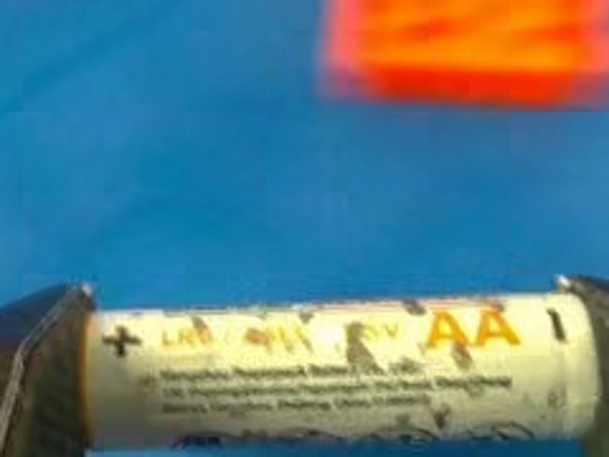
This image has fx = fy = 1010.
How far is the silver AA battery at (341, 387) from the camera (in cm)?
9.6
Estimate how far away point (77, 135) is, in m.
0.155
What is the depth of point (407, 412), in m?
0.094
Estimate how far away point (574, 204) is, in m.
0.134
